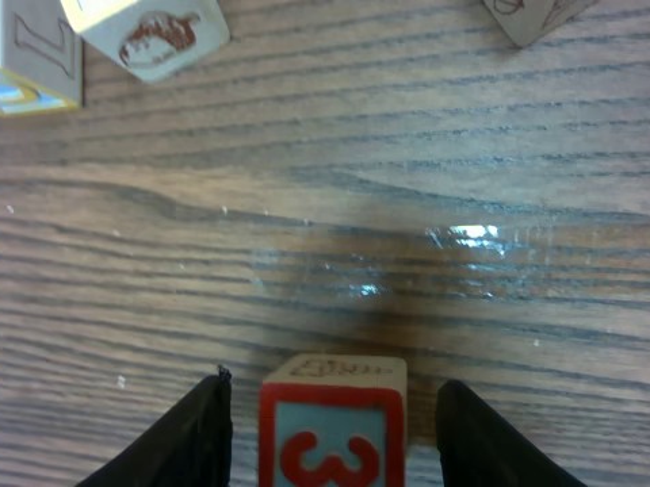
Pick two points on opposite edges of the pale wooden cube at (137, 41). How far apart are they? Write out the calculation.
True size ≈ 3.7 cm
Edge pixels: (87, 41), (226, 41)
Size in pixels = 226 - 87 = 139 px
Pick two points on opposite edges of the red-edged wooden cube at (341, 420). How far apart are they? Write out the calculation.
True size ≈ 2.6 cm
Edge pixels: (260, 420), (405, 420)
Size in pixels = 405 - 260 = 145 px
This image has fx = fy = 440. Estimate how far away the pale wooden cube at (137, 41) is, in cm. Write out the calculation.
Distance = focal length * true size / size in pixels = 440 * 3.7 / 139 = 11.7 cm
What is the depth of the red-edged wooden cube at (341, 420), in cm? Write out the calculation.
Distance = focal length * true size / size in pixels = 440 * 2.6 / 145 = 7.9 cm
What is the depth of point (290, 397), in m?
0.080
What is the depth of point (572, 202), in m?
0.113
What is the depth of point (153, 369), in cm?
12.6
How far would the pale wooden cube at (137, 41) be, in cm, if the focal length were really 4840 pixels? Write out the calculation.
Distance = focal length * true size / size in pixels = 4840 * 3.7 / 139 = 128.8 cm
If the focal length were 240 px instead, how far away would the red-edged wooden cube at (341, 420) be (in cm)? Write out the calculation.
Distance = focal length * true size / size in pixels = 240 * 2.6 / 145 = 4.3 cm
